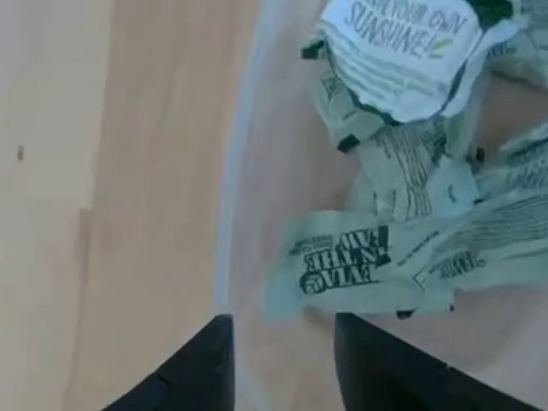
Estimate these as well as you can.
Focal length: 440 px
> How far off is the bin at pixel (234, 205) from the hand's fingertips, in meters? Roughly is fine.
Approximately 0.06 m.
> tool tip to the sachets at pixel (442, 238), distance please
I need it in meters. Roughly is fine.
Approximately 0.05 m.
